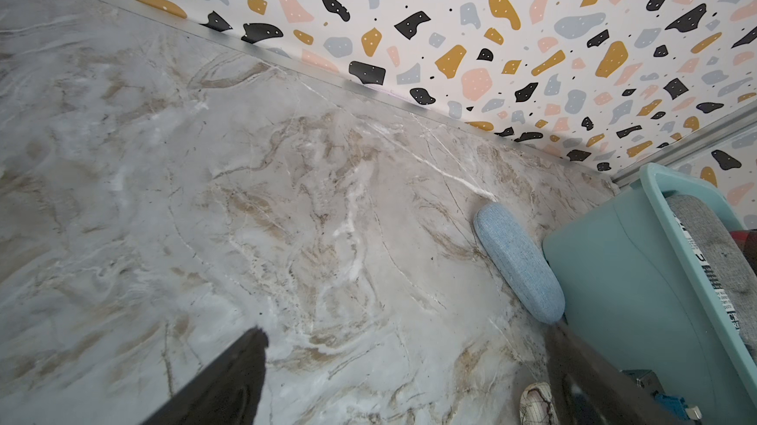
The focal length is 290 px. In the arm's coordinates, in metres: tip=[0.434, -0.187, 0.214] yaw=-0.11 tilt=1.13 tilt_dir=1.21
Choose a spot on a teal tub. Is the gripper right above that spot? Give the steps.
Teal tub: at (623, 287)
Going straight down, the gripper lands at: (292, 370)
Offset right in the picture ~ 0.327 m
Offset up in the picture ~ 0.075 m
Picture right, in the arm's axes = (cos(yaw), sin(yaw)) = (cos(-0.11), sin(-0.11)) = (0.994, -0.110)
Picture up, in the arm's axes = (-sin(yaw), cos(yaw)) = (0.110, 0.994)
Move = offset right * picture right + offset up * picture up = 0.327 * (0.994, -0.110) + 0.075 * (0.110, 0.994) = (0.333, 0.039) m
Goal = tip + move = (0.434, -0.187) + (0.333, 0.039) = (0.767, -0.148) m
Length of the move = sqrt(0.333**2 + 0.039**2) = 0.335 m
Lined up (within 0.02 m)? 0.335 >= 0.02, so no
